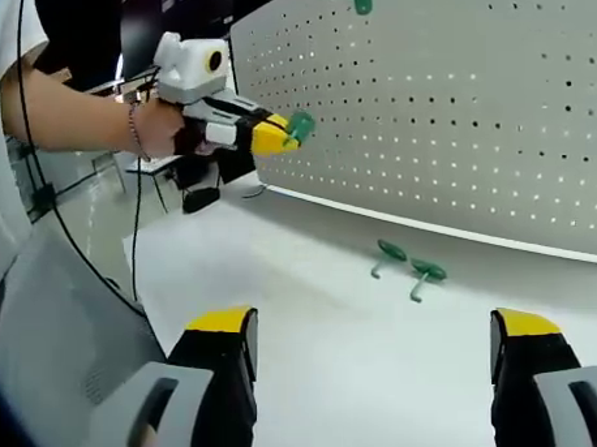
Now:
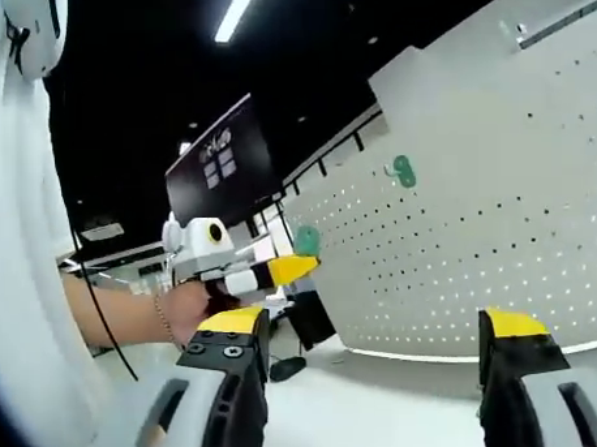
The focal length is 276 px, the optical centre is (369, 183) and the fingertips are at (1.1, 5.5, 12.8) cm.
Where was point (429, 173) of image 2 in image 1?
[387, 9]
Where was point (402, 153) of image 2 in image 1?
out of view
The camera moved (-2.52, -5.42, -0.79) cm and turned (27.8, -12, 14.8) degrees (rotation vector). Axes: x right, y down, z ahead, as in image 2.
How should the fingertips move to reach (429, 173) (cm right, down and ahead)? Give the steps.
Same point in image 1: (387, 9)
Lens distortion: too large to triangulate
Depth ≈ 34.8 cm
Right of the camera = (x − centre x) × depth / focal length = (429 − 369) × 34.8 / 276 = 7.6 cm
Down from the camera = (y − centre y) × depth / focal length = (173 − 183) × 34.8 / 276 = -1.3 cm
From the fingertips = (right, down, depth) − fingertips = (7.6, -1.3, 34.8) − (1.1, 5.5, 12.8) = (6.5, -6.8, 22.0) cm
Would the fingertips close on that exact spot? no
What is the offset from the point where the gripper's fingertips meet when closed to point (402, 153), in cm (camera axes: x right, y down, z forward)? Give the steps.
Same point in image 1: out of view, so can't triangulate
Depth ≈ 36.9 cm
Right of the camera = (x − centre x) × depth / focal length = (402 − 369) × 36.9 / 276 = 4.4 cm
Down from the camera = (y − centre y) × depth / focal length = (153 − 183) × 36.9 / 276 = -4.0 cm
From the fingertips = (right, down, depth) − fingertips = (4.4, -4.0, 36.9) − (1.1, 5.5, 12.8) = (3.3, -9.5, 24.1) cm
Would the fingertips close on that exact spot? no
